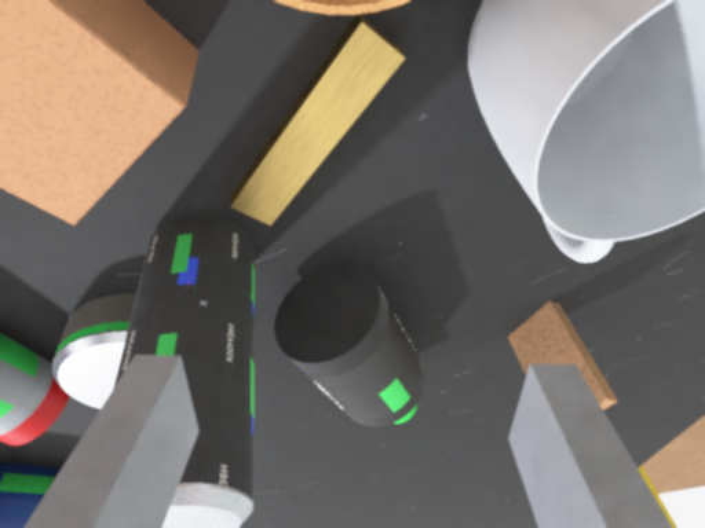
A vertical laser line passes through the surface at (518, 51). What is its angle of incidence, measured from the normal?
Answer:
Approximately 87°.
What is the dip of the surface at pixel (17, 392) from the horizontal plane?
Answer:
Approximately 61°.
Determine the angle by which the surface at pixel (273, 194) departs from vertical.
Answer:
Approximately 90°.
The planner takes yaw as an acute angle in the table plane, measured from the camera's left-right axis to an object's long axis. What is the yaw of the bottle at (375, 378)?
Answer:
Approximately 68°.
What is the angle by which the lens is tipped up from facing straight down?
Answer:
Approximately 46°.
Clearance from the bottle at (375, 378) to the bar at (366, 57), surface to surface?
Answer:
Approximately 5.1cm.
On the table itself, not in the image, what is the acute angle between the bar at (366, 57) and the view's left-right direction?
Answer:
Approximately 51°.
